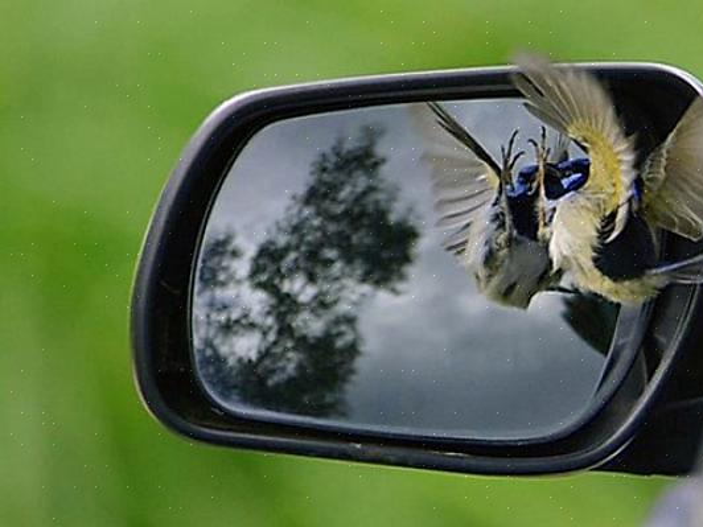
Input: Planning a pinch grasp: is the mirror glass narrower than the 100 millimeters finger gap?
A: Yes
B: No
Output: B: No
Input: How distant is the car side mirror at pixel (391, 296) from the mirror glass at pixel (378, 289)? I need it in millimeters.
Output: 6 millimeters
